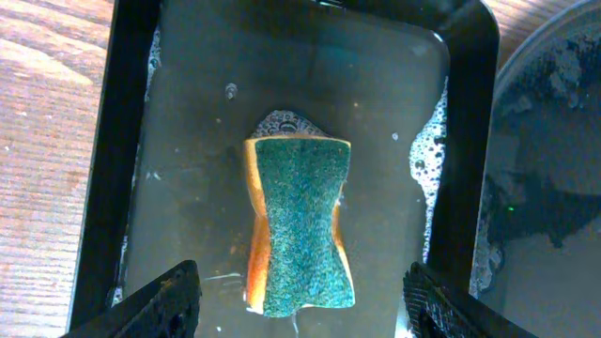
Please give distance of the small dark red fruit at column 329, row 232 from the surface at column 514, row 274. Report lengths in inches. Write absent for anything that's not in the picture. absent
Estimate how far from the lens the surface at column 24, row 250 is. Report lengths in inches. 5.9 in
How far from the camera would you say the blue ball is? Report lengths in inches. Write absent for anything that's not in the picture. absent
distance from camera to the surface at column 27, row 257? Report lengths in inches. 6.0 in
